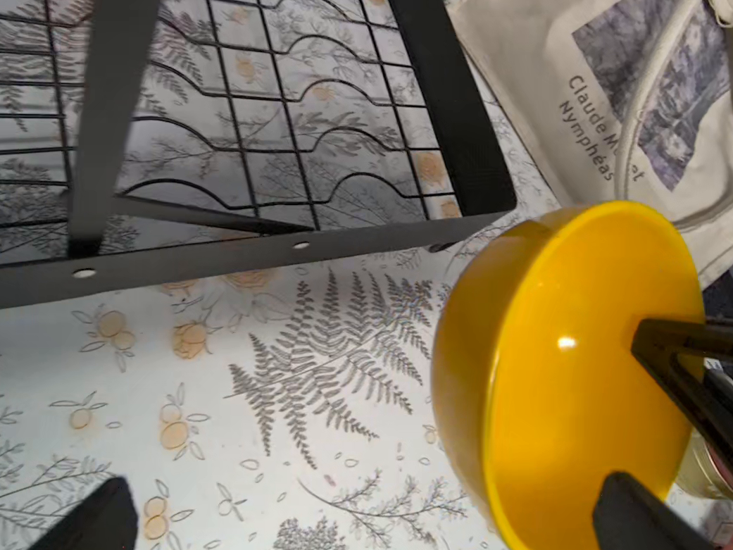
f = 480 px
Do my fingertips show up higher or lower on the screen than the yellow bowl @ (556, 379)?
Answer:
Lower
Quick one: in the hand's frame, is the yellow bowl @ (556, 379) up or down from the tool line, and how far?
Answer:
Down by 4.8cm
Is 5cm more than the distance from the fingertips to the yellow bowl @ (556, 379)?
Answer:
No
